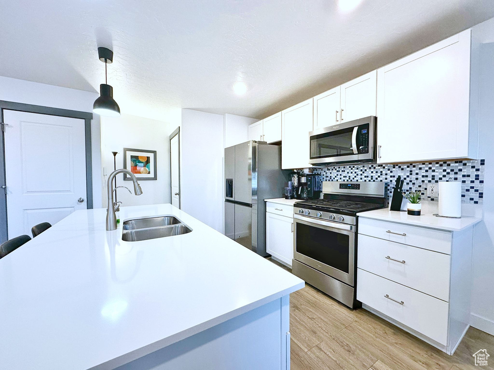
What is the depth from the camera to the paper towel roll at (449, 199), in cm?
155.8
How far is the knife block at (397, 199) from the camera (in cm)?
193.5
